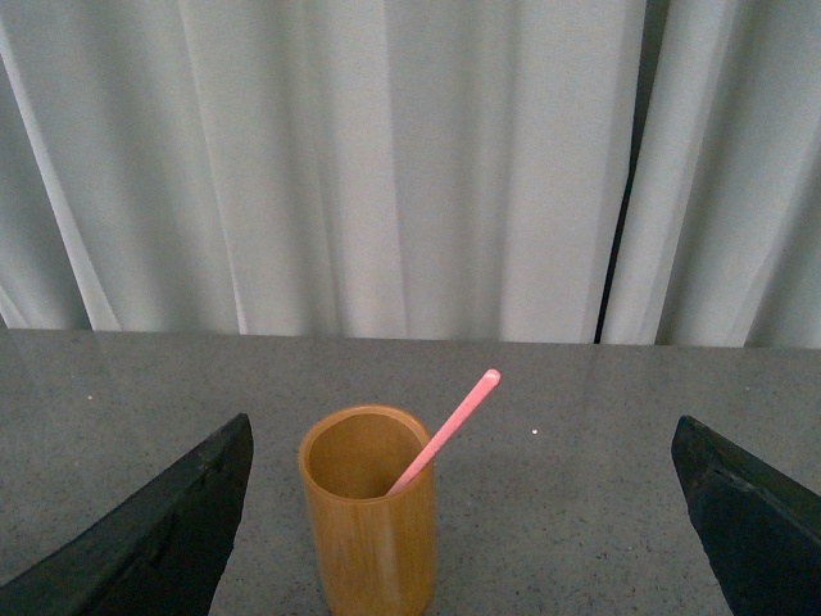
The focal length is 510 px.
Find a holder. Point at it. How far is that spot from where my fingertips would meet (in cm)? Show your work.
Where the fingertips would meet: pixel (451, 429), depth ≈ 10.0 cm
Holder: pixel (370, 513), depth ≈ 27.7 cm
Ahead = object depth − fingertip depth = 27.7 − 10.0 = 17.7 cm
Right of the fingertips ≈ -3.0 cm
Down from the fingertips ≈ 8.6 cm
Distance = √(ahead² + right² + down²) = √(17.7² + (-3.0)² + 8.6²) = 19.9 cm
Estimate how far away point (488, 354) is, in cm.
62.0
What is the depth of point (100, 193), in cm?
57.9
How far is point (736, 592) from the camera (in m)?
0.08
